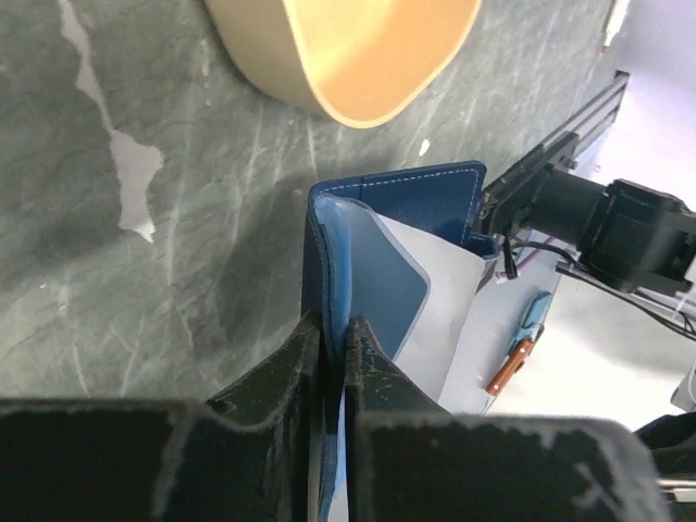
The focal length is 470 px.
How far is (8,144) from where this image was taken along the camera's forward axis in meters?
0.12

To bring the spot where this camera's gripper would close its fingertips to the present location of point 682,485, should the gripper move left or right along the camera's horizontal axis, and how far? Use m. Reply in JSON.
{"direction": "right", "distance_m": 0.088}

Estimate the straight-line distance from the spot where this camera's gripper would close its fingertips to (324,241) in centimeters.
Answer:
2.6

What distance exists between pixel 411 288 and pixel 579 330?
3.478 ft

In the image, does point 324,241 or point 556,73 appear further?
point 556,73

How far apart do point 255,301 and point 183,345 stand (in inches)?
1.50

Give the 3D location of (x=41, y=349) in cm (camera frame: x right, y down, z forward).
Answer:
(-9.7, 2.8, 15.0)

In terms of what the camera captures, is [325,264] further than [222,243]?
No

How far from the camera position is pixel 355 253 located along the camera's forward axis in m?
0.17

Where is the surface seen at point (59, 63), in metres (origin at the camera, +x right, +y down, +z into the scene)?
(-0.074, -0.051, 0.121)

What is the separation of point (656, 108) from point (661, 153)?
0.209 feet

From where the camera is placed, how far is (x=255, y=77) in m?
0.15

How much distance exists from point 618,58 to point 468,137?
1.178 ft

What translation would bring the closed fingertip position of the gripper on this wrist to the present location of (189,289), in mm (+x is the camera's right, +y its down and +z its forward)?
(-60, -7, 37)

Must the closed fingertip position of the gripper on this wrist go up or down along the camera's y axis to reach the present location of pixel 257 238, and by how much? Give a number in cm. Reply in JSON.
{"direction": "up", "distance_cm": 2.8}

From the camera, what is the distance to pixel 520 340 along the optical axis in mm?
746

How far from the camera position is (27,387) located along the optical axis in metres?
0.15

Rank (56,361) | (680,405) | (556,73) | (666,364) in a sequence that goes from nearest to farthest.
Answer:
(56,361)
(556,73)
(680,405)
(666,364)

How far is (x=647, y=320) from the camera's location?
0.97m

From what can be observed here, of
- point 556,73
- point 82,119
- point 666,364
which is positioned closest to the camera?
point 82,119

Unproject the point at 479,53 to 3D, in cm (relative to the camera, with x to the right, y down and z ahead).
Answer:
(8.0, -12.6, 28.3)

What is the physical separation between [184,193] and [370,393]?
0.11m

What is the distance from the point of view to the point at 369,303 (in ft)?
0.54

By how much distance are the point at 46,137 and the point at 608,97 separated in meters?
0.63

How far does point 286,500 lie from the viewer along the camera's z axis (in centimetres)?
6.0

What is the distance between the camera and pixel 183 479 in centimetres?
3.4

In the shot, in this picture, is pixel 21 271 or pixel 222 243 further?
pixel 222 243
